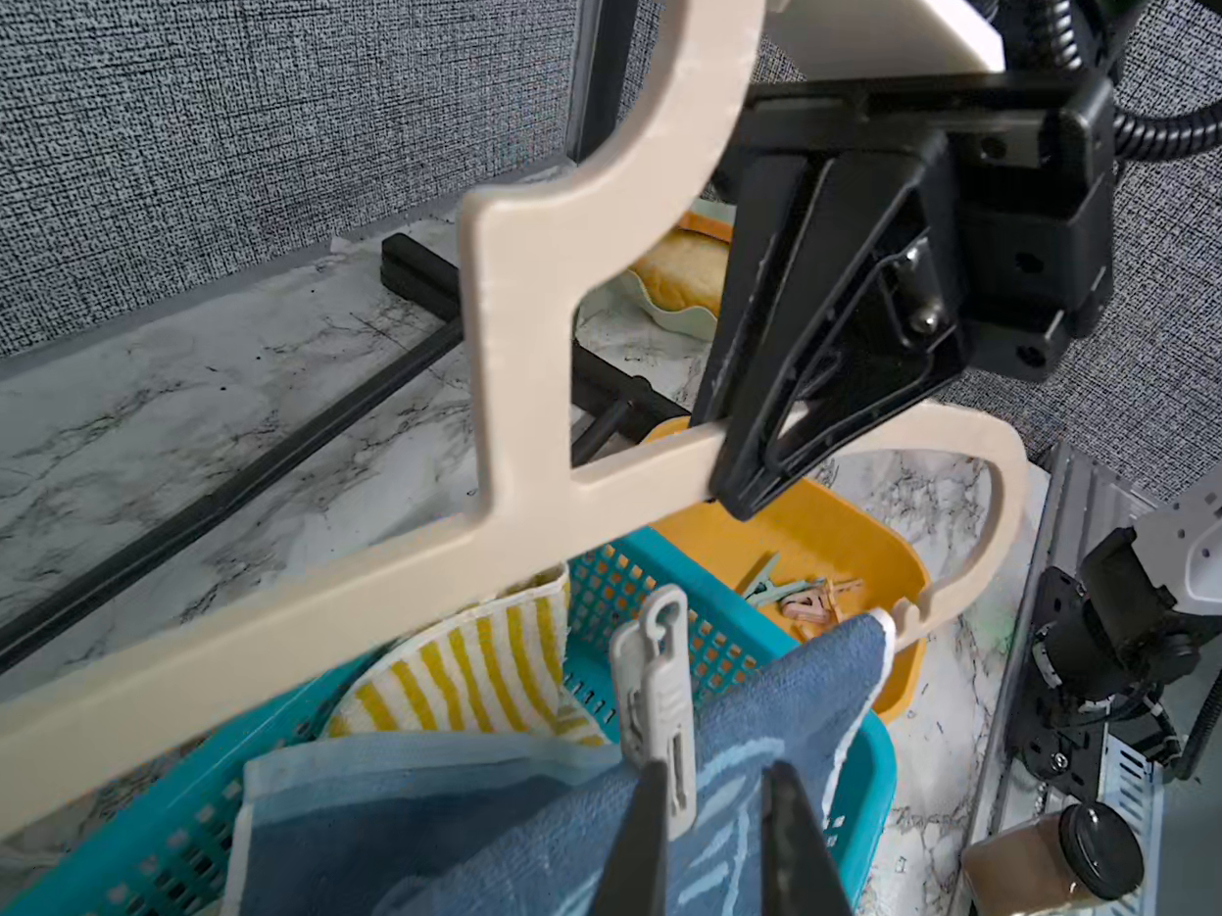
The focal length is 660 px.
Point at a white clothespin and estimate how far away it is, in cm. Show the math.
Location: (653, 641)
Opposite edges: (618, 715), (692, 710)
Span in pixels = √((692 - 618)² + (715 - 710)²) = 74 px
True span ≈ 1.8 cm
Distance from the camera = focal length · true span / span in pixels = 660 · 1.8 / 74 = 16.1 cm
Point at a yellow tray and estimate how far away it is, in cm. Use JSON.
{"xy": [829, 543], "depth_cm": 53.3}
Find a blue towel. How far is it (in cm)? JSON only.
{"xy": [430, 893], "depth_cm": 14.4}
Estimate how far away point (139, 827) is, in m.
0.240
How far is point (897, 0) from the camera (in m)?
0.124
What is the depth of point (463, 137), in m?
0.722
